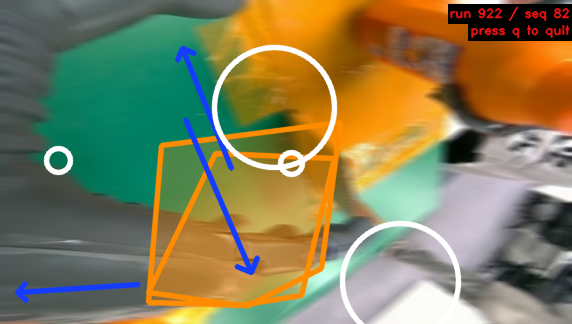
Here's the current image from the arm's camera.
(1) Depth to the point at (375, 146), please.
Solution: 364 millimeters, roughly.
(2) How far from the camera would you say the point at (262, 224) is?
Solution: 333 millimeters from the camera.
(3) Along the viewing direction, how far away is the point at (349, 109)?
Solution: Maybe 320 millimeters.
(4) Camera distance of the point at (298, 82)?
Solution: Looks like 279 millimeters.
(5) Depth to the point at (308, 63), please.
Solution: 275 millimeters.
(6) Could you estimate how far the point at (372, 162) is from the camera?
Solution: The depth is 374 millimeters.
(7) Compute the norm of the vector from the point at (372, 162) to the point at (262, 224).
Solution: Roughly 161 millimeters.
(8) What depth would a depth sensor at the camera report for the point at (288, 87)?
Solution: Looks like 277 millimeters.
